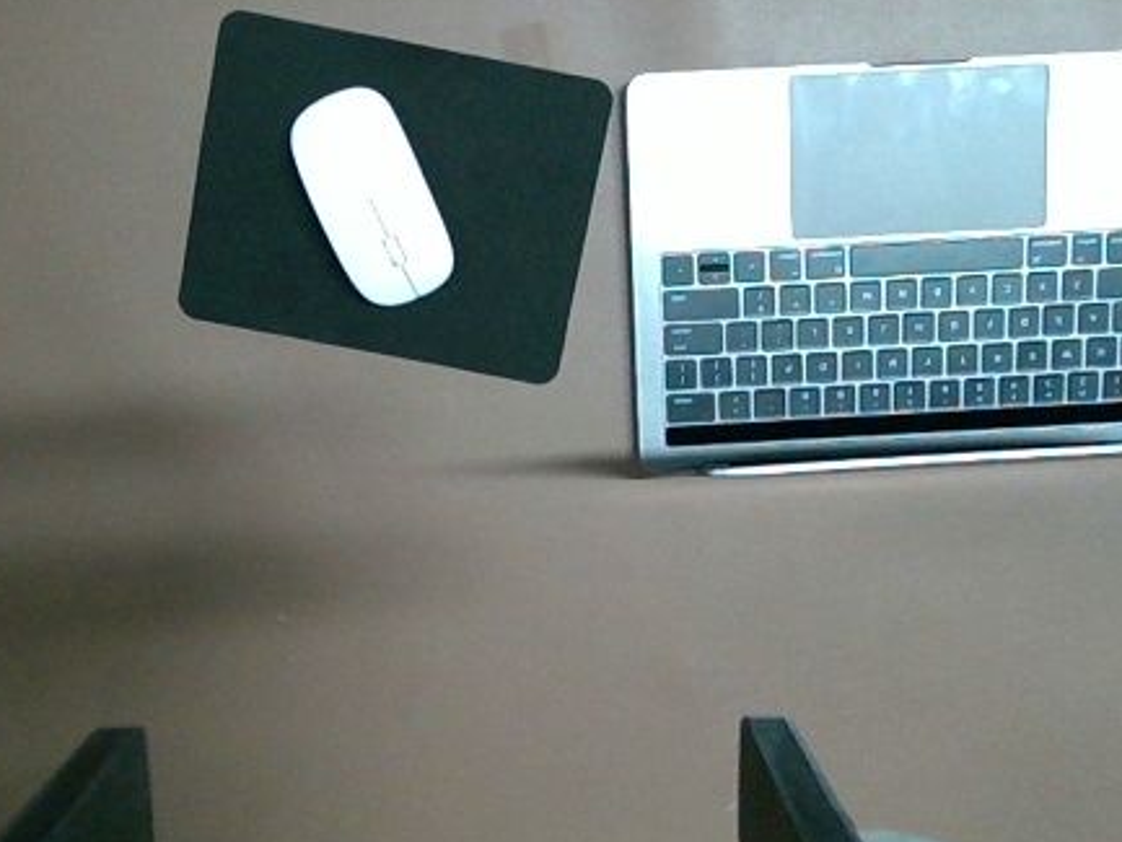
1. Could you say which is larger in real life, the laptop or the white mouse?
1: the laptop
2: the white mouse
1
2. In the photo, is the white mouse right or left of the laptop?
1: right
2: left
2
